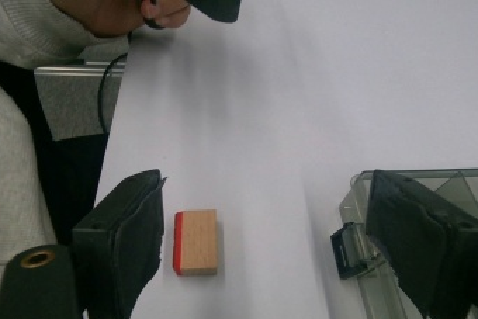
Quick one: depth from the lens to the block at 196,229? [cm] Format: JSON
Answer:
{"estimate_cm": 17.7}
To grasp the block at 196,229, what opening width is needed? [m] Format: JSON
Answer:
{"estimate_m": 0.023}
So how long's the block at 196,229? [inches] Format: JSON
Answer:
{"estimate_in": 1.4}
